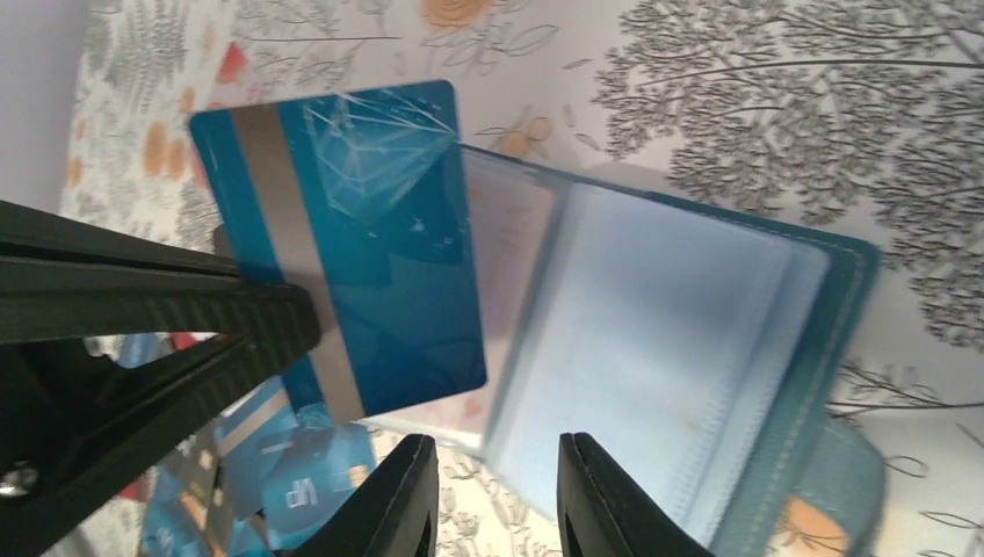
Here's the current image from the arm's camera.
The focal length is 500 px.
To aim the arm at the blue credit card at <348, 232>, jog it 36 millimeters left and 33 millimeters up.
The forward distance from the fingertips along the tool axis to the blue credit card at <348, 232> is 35 millimeters.
